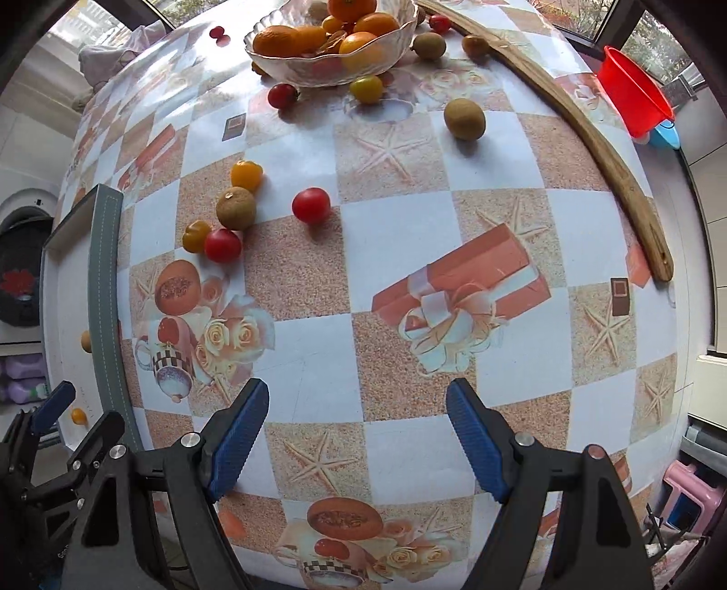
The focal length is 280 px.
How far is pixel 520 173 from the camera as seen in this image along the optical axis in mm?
136

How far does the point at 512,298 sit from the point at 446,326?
0.137 feet

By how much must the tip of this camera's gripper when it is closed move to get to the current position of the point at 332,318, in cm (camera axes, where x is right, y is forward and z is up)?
(-1.4, 2.5, 3.2)

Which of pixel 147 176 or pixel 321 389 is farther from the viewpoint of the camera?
pixel 147 176

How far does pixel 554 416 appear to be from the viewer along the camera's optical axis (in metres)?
0.131

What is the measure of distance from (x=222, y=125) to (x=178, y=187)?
62 millimetres

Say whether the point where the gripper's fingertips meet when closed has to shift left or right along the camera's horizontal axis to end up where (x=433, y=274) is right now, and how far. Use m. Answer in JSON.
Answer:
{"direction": "right", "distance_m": 0.040}

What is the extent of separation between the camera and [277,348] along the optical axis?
0.159 metres

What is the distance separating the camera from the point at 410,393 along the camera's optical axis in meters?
0.147

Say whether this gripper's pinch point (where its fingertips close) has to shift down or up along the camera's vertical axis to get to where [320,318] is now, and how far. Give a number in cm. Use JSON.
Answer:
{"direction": "up", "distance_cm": 3.2}

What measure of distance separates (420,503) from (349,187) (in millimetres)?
200

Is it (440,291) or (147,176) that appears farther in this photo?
(147,176)

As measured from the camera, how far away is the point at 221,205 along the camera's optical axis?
0.467 ft

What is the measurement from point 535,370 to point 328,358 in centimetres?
12.1

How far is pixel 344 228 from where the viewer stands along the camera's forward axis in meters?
0.154

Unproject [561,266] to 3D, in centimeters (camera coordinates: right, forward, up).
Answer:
(12.2, 13.2, 2.6)

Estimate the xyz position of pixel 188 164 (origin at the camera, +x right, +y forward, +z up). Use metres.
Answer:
(-0.138, 0.176, 0.120)

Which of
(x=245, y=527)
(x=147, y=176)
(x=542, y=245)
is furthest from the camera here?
(x=147, y=176)

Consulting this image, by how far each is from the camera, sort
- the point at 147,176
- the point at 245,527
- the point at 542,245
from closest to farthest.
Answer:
the point at 542,245, the point at 245,527, the point at 147,176

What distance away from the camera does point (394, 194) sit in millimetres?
149

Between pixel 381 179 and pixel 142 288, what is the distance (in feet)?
0.667

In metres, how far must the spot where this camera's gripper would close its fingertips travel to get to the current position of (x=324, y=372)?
0.032

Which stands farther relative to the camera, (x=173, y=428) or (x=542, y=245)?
(x=173, y=428)

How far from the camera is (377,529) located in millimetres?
146

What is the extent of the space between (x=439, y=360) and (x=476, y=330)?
0.085ft

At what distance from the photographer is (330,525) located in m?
0.152

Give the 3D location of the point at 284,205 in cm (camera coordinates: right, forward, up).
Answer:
(-4.4, 16.0, 6.4)
